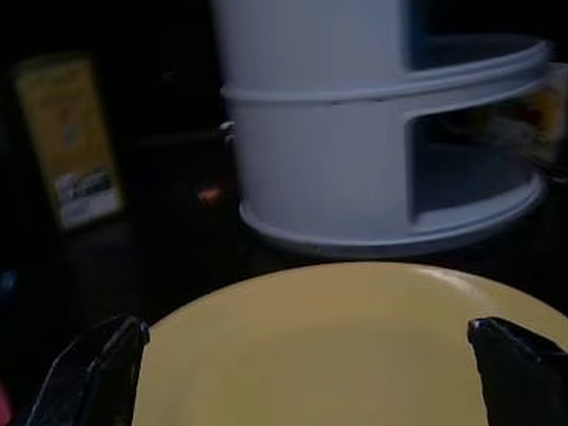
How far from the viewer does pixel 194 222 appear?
1.738 ft

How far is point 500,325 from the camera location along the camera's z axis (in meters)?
0.103

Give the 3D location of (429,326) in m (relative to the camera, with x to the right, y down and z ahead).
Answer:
(0.075, 0.058, 0.315)

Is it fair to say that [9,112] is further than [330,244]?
Yes

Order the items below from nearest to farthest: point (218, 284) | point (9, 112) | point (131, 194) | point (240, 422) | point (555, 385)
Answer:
point (555, 385), point (240, 422), point (218, 284), point (9, 112), point (131, 194)

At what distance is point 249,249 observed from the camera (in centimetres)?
46.4

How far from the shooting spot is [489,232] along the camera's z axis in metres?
0.427

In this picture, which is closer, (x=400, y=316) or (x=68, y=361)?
(x=68, y=361)

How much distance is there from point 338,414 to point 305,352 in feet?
0.173

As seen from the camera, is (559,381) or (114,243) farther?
(114,243)

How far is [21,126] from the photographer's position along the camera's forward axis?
1.659ft

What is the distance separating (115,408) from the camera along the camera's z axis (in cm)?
8.4

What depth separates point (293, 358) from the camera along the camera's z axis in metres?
0.312

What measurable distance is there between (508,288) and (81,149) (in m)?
0.376

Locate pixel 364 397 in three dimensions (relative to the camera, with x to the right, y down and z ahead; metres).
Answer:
(0.036, 0.084, 0.275)

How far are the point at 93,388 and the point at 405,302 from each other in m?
0.272

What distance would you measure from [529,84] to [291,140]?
158 millimetres

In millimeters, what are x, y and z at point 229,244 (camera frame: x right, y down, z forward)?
(-43, 25, 478)

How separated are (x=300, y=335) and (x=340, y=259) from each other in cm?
10.3

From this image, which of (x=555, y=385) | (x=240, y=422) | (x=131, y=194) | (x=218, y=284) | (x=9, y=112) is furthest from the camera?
(x=131, y=194)

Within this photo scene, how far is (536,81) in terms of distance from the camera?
0.420 metres

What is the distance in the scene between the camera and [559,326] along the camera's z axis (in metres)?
0.275

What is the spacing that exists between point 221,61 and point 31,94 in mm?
172
